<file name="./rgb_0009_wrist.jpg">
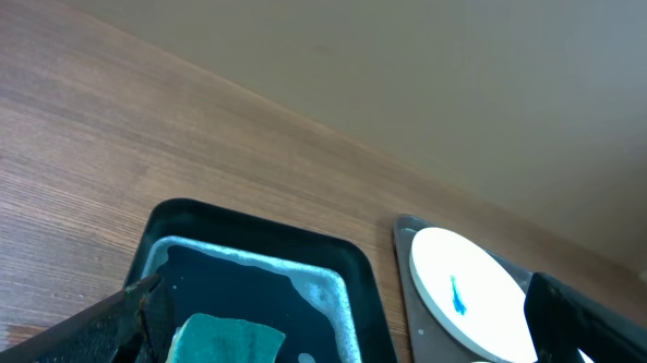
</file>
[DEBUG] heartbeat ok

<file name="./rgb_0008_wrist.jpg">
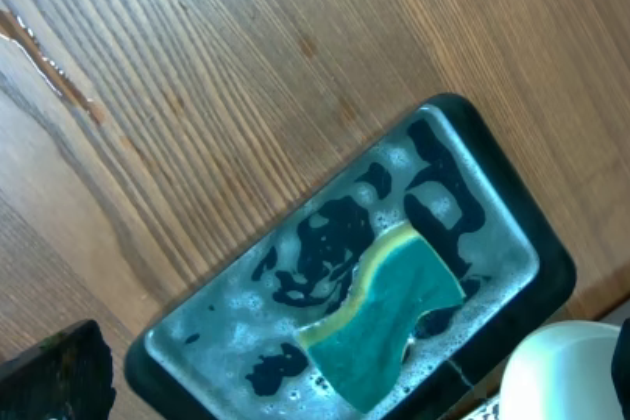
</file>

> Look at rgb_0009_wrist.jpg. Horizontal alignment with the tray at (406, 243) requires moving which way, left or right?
right
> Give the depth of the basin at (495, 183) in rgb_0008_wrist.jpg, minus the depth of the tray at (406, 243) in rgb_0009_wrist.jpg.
-75 mm
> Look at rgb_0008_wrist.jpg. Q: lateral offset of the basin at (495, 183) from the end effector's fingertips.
99 mm right
